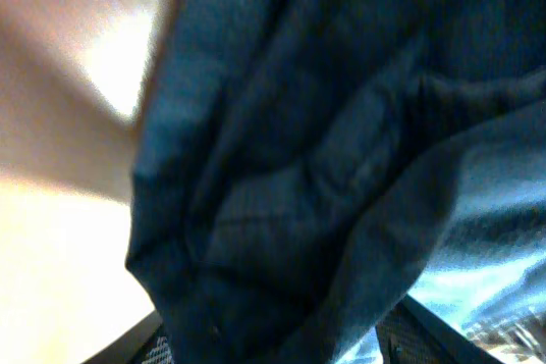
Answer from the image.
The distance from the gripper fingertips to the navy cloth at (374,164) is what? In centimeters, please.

about 4.6 cm

